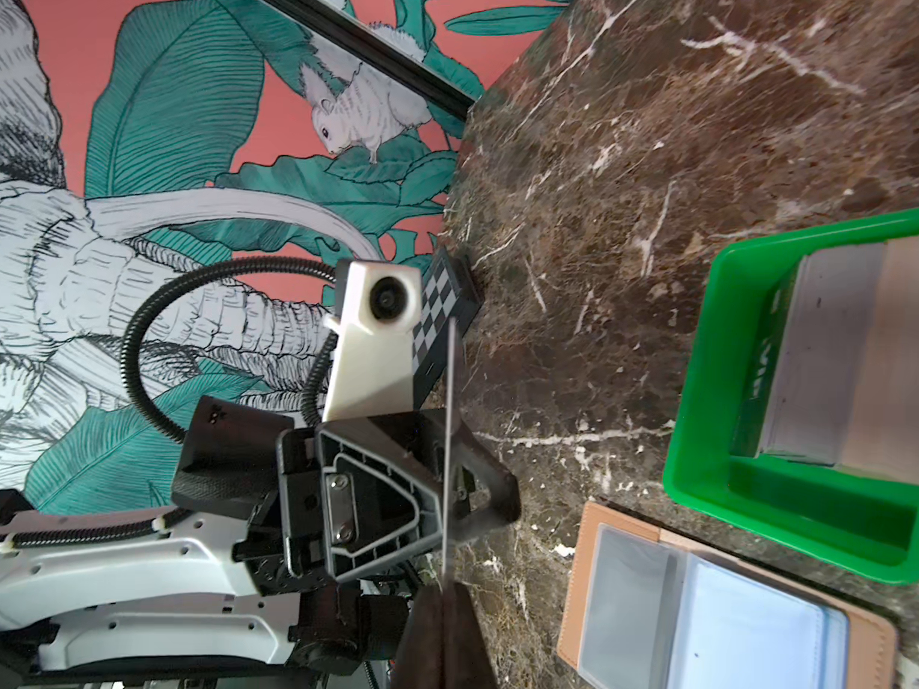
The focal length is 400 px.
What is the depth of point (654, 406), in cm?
27.8
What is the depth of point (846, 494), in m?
0.18
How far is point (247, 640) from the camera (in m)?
0.37
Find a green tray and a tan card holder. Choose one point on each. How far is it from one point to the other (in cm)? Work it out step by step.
Green tray: at (865, 524), depth ≈ 17.4 cm
Tan card holder: at (870, 629), depth ≈ 16.3 cm
Difference in the image plane ≈ 3.7 cm
Depth difference = 17.4 − 16.3 = 1.1 cm
Total distance = √(difference in the image plane² + depth difference²) = √(3.7² + 1.1²) = 3.9 cm
